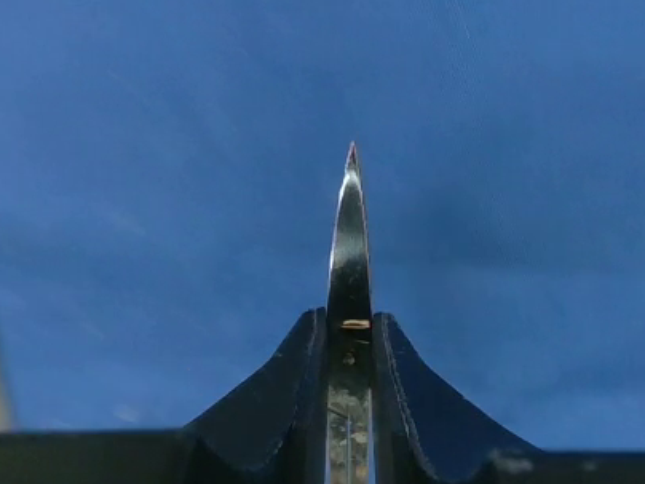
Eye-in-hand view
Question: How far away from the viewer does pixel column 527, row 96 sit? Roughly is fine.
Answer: About 15 cm from the camera.

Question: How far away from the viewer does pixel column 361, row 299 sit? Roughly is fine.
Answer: About 14 cm from the camera.

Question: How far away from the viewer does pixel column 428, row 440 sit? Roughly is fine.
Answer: About 7 cm from the camera.

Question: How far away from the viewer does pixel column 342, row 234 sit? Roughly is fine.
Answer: About 14 cm from the camera.

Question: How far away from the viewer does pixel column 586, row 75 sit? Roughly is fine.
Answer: About 14 cm from the camera.

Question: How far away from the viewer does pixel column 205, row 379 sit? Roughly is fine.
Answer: About 21 cm from the camera.

